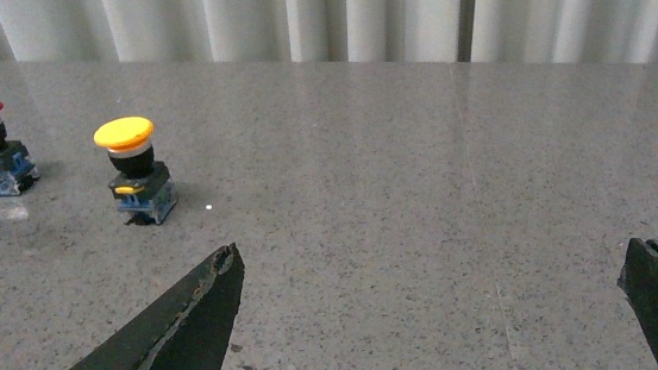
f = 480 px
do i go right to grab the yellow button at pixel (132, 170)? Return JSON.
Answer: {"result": false}
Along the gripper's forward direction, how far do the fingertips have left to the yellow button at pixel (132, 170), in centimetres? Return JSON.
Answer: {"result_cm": 21.0}
